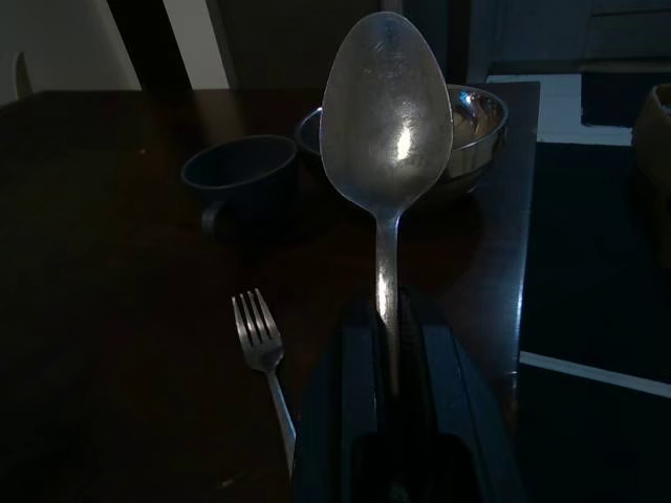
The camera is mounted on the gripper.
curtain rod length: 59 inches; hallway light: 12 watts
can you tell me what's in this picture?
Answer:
a gripper holds a metal spoon upright over a dark table with a fork, a dark cup and a shiny metal bowl on it, in a dimly lit room.
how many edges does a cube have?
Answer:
12 edges
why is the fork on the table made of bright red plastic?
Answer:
it isn't, it's silver-colored metal
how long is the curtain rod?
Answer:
59 inches
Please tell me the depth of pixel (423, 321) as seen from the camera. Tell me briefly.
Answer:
About 8.5 cm from the camera.
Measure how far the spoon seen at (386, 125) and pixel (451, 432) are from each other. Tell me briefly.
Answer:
Approximately 9.5 cm.
